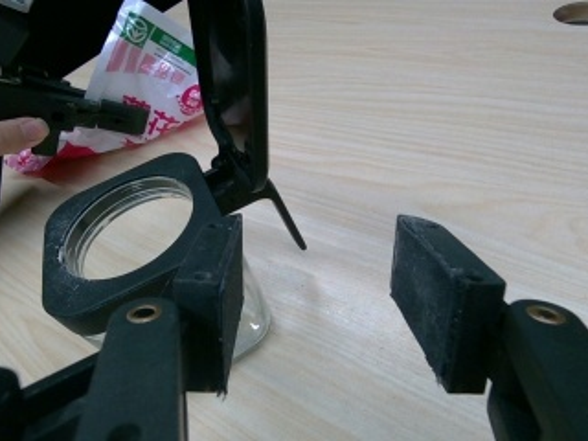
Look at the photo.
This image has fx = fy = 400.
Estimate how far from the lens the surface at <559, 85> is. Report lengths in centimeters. approximately 30 cm
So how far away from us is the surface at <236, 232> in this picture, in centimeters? approximately 9 cm
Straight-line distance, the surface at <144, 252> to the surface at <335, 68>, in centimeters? approximately 25 cm
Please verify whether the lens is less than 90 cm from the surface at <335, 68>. yes
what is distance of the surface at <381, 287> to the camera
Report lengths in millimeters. approximately 212 mm
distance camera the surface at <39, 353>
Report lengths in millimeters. approximately 227 mm
